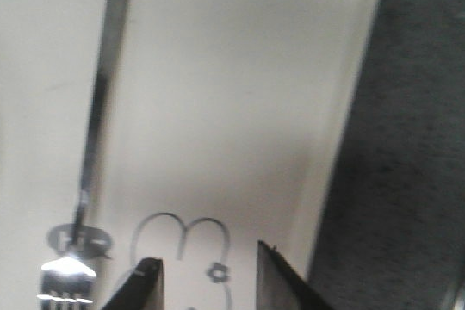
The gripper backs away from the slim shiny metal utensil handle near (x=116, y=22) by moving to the right.
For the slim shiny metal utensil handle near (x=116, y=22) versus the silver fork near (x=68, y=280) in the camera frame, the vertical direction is up.
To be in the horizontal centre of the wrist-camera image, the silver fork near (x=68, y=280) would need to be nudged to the right.
